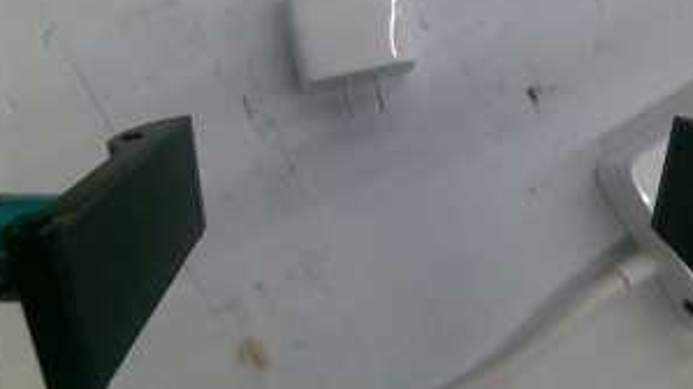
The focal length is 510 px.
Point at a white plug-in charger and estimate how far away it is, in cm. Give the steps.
Position in the image: (351, 35)
Edges: (294, 37), (400, 16)
Apparent size = sqrt((400 - 294)^2 + (37 - 16)^2) = 108 px
Real size: about 4.3 cm
Distance from the camera = focal length * real size / apparent size = 510 * 4.3 / 108 = 20.3 cm
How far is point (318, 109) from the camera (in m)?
0.22
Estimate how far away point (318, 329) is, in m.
0.21
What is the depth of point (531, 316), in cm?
21.4
